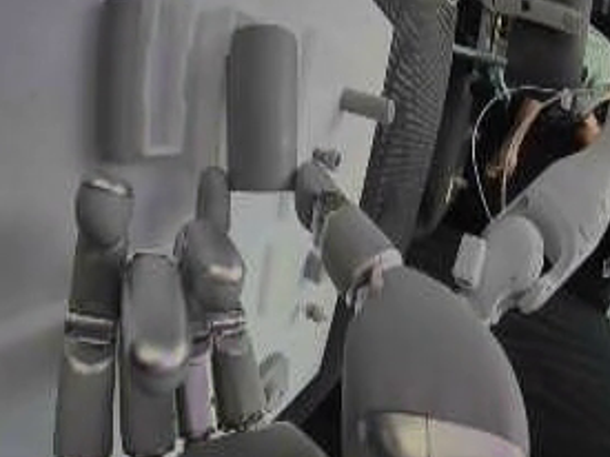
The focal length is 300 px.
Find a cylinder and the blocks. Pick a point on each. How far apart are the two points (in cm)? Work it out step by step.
Cylinder: at (260, 107), depth ≈ 12.3 cm
Blocks: at (151, 76), depth ≈ 10.5 cm
Gap across the image ≈ 4.4 cm
Depth gap = 12.3 - 10.5 = 1.8 cm
Straight-line distance = √(gap across the image² + depth gap²) = √(4.4² + 1.8²) = 4.8 cm
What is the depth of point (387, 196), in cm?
42.9
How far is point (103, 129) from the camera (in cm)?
10.4
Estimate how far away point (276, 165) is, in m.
0.131
